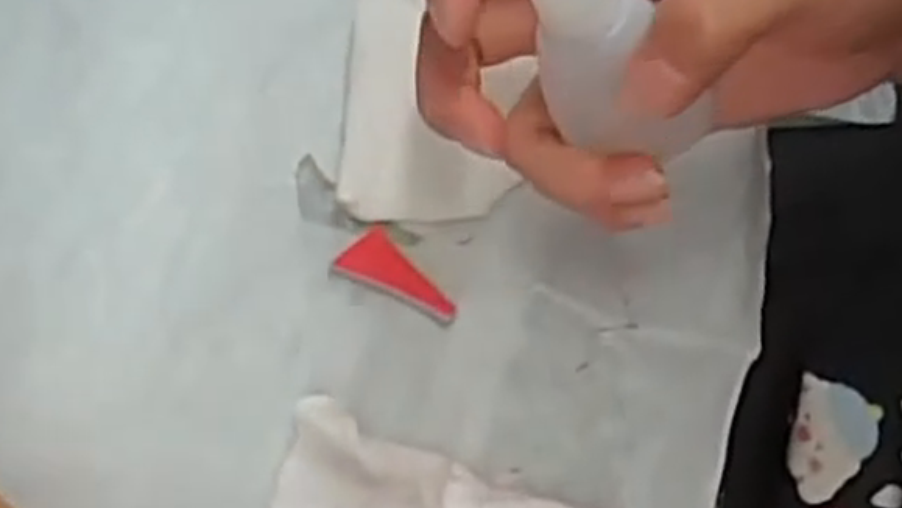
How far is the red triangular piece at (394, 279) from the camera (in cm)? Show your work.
Edges: (335, 257), (456, 313)
Real span ≈ 3.6 cm
Apparent span = √((456 − 335)² + (313 − 257)²) = 133 px
Focal length ≈ 1140 px
Depth = focal length × real span ÷ apparent span = 1140 × 3.6 ÷ 133 = 30.9 cm
